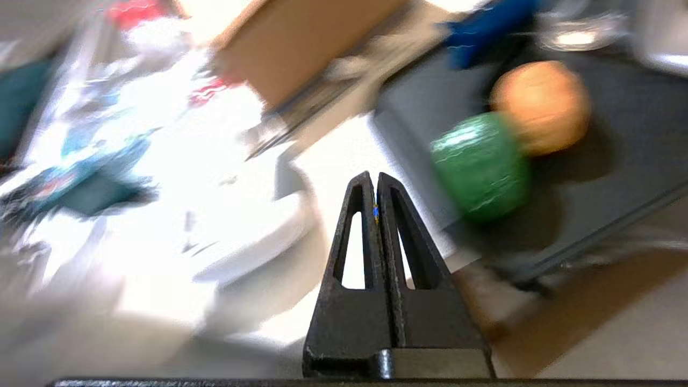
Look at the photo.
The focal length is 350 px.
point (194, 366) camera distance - 38 cm
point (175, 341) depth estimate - 41 cm
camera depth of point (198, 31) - 44 cm
